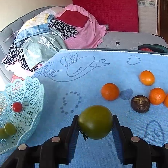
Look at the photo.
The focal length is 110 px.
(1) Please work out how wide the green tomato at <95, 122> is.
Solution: 0.032 metres
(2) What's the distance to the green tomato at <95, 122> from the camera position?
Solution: 0.096 metres
